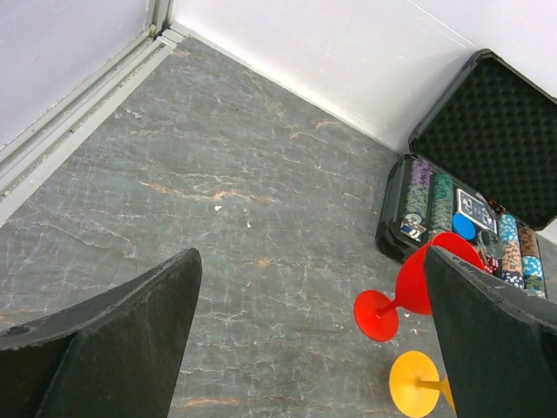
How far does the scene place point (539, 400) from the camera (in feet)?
0.224

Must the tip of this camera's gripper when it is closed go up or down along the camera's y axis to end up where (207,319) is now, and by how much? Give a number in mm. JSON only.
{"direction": "down", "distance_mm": 105}

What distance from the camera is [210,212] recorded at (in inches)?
20.07

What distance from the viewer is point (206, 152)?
56.2 centimetres

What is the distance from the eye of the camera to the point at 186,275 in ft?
0.439

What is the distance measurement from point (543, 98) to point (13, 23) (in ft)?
2.398

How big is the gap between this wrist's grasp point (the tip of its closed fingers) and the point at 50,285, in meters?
0.348

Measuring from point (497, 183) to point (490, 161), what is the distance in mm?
51

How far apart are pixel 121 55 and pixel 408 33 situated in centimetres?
47.5

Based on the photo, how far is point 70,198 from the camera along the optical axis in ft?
1.480

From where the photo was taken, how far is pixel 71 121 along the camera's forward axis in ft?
1.691

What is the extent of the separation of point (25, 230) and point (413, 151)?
0.588 metres

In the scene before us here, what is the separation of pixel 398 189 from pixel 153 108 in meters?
0.402

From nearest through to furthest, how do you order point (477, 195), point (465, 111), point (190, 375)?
1. point (190, 375)
2. point (465, 111)
3. point (477, 195)

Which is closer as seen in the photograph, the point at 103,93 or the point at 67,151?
the point at 67,151

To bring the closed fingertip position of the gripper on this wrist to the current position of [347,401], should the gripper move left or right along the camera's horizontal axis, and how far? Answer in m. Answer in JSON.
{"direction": "right", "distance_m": 0.068}

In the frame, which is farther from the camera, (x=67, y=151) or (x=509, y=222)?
(x=509, y=222)

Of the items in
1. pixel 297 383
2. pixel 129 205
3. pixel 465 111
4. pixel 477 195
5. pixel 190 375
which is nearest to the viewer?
pixel 190 375

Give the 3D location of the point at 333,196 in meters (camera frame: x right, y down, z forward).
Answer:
(0.092, -0.021, 0.613)

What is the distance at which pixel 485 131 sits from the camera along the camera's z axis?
63.6cm

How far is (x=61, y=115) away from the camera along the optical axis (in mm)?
531

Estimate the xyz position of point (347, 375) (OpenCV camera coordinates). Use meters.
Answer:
(0.086, 0.205, 0.455)

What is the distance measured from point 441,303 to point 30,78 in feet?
1.773

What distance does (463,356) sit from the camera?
0.344 feet

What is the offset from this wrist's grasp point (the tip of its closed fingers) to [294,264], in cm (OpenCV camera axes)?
(0.9, 5.6, 36.6)

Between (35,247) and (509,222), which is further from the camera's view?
(509,222)

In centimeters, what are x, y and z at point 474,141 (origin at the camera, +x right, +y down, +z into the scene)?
(35.8, -12.3, 64.9)
